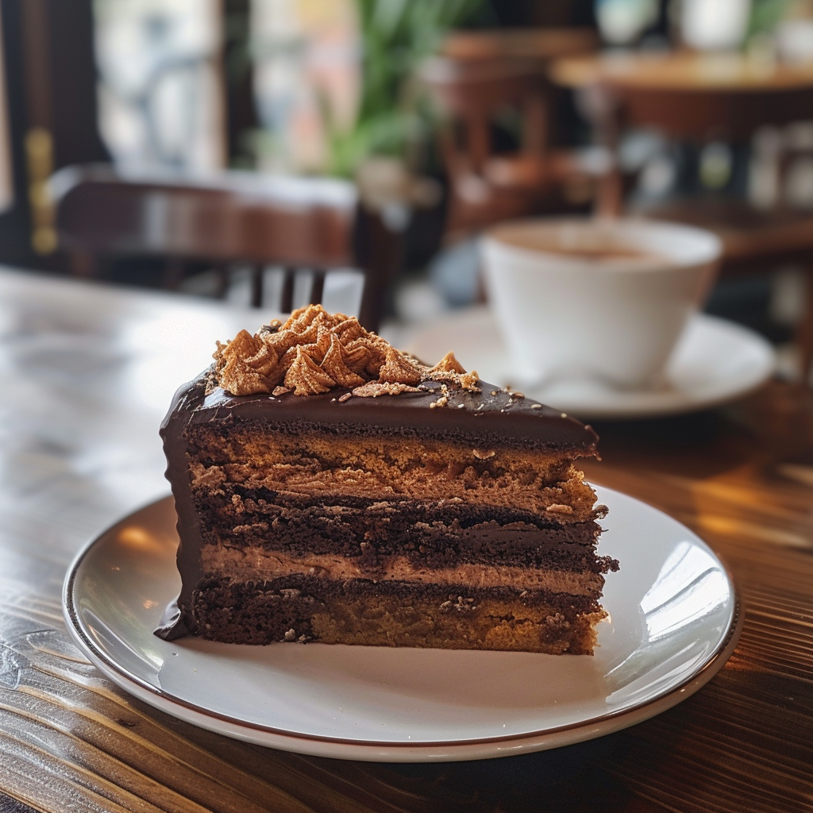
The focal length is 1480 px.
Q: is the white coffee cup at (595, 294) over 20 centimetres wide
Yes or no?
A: No.
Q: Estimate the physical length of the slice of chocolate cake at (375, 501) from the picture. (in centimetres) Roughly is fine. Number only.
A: 13
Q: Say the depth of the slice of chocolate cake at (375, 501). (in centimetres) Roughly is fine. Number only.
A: 41
